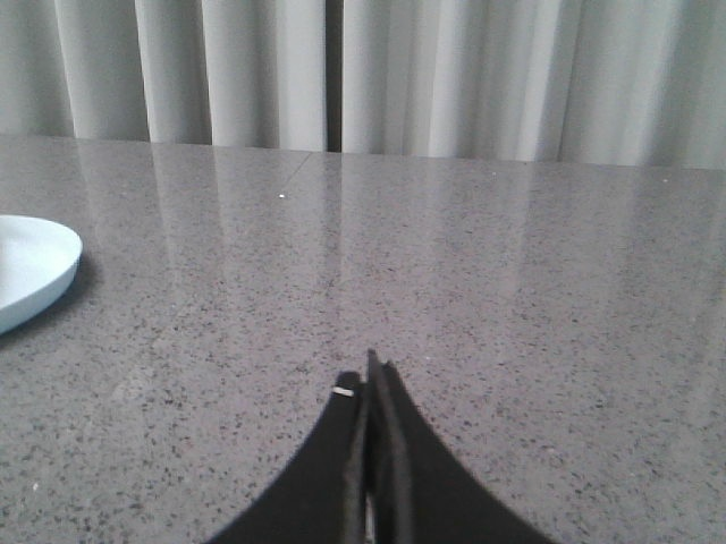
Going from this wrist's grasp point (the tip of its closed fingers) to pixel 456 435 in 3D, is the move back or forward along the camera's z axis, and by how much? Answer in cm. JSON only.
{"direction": "forward", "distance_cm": 12.6}

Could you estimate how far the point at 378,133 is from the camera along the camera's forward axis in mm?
739

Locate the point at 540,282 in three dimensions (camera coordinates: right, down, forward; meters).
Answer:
(0.124, 0.016, 0.384)

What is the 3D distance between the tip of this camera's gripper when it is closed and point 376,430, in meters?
0.027

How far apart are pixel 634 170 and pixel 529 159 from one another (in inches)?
4.84

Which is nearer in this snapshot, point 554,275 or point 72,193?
point 554,275

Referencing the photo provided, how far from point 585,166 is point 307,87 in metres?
0.362

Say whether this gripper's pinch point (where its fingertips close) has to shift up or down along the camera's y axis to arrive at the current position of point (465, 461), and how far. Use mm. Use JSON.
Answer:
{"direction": "down", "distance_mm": 51}

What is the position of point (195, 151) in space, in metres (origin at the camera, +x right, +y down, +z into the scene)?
(-0.208, -0.137, 0.713)

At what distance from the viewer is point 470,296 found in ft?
1.186

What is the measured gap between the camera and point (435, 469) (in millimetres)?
76

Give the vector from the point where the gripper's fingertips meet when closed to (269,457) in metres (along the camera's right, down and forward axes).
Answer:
(-0.040, 0.049, 0.112)

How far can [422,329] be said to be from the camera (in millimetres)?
323

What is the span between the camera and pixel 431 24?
66.7cm

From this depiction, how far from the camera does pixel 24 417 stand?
24.7 cm

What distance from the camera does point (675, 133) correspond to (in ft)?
2.289

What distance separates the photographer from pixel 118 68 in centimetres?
73.8

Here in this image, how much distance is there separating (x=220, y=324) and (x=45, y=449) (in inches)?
4.39

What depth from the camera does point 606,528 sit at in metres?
0.201

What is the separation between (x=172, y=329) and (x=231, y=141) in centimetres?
48.1

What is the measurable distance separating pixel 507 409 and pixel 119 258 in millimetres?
288

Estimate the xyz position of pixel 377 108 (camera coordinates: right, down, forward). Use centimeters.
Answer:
(2.3, -19.5, 72.3)

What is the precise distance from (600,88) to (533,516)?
60.9 cm

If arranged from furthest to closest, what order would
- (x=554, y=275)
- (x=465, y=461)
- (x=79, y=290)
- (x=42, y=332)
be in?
1. (x=554, y=275)
2. (x=79, y=290)
3. (x=42, y=332)
4. (x=465, y=461)

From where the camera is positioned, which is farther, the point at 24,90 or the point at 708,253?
the point at 24,90

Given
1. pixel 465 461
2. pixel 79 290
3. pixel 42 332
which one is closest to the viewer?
pixel 465 461

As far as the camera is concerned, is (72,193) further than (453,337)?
Yes
